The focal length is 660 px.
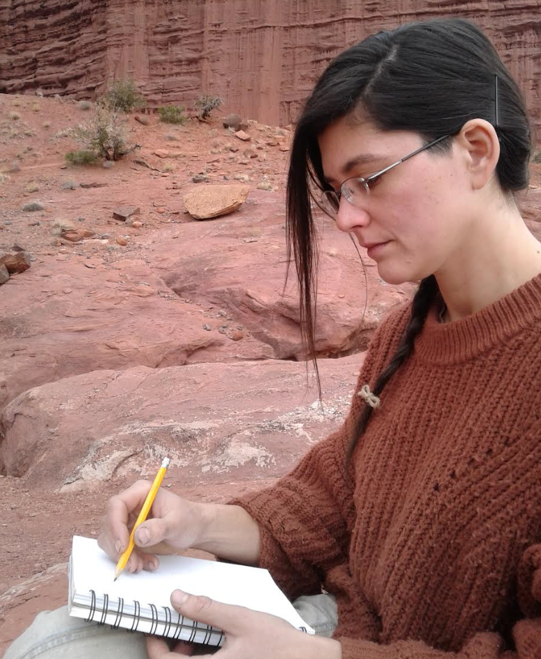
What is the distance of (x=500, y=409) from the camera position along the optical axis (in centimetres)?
110

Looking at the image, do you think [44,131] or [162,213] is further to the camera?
[44,131]

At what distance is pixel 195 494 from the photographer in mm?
3041

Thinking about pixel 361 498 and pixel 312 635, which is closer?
pixel 312 635

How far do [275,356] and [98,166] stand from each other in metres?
7.24

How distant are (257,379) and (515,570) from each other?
347 centimetres

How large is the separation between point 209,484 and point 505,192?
7.78 feet

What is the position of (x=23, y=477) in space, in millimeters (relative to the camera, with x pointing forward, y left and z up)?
(3771, 1422, -850)

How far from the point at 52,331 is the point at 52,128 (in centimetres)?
982

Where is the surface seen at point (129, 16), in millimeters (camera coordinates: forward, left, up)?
(17203, 3694, 8218)

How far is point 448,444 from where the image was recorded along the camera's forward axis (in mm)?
1168

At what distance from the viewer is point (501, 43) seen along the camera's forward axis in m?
15.1

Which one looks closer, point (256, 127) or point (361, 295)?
point (361, 295)

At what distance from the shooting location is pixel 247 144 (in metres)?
13.6

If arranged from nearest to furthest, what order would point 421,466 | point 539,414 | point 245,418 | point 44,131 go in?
1. point 539,414
2. point 421,466
3. point 245,418
4. point 44,131

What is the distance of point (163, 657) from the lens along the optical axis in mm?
1138

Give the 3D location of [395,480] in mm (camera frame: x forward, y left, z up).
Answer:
(1290, -246, -298)

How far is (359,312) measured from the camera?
6637mm

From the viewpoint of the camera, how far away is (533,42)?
48.9 feet

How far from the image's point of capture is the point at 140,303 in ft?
22.0

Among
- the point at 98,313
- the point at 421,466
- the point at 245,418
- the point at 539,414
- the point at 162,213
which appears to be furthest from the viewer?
the point at 162,213

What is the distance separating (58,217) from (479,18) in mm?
11258

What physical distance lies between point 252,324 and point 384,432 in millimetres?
5415
